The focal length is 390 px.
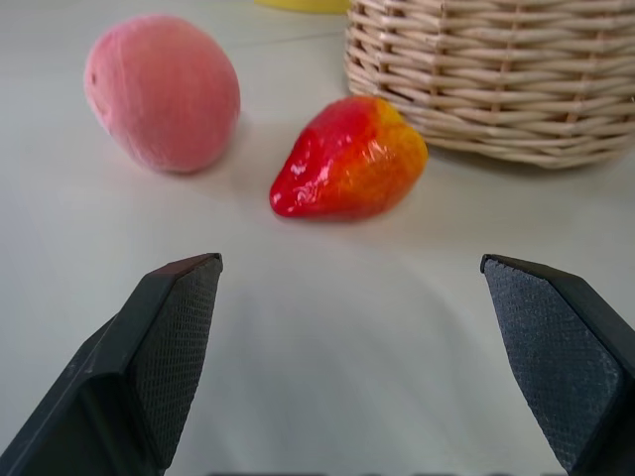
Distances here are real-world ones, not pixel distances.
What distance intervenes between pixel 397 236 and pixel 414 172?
0.030 metres

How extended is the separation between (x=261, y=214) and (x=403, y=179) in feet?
0.217

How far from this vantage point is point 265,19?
0.366 metres

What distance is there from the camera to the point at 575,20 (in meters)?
0.164

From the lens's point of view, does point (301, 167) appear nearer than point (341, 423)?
No

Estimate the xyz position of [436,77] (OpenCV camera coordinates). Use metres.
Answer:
(0.060, -0.083, 0.197)

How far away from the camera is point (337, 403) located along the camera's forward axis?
0.122 m

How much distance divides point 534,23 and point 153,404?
0.202 m

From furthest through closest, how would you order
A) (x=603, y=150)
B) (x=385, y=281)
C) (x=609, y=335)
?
1. (x=603, y=150)
2. (x=385, y=281)
3. (x=609, y=335)

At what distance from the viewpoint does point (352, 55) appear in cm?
23.6

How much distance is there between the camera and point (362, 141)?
0.166 m

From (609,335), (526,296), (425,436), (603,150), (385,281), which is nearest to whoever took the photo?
(609,335)

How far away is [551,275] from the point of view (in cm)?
8.0

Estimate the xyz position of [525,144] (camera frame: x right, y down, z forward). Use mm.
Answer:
(108, -50, 202)

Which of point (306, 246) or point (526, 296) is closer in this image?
point (526, 296)

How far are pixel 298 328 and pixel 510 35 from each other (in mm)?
158

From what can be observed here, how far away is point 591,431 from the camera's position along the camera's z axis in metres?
0.063

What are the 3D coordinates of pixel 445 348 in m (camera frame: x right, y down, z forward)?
(0.045, 0.038, 0.137)

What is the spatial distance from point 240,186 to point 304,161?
0.036 meters

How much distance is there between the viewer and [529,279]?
3.26 inches

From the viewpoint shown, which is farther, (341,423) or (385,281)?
(385,281)

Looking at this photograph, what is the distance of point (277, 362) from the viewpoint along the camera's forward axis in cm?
12.7

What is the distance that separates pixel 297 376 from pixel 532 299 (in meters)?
0.075
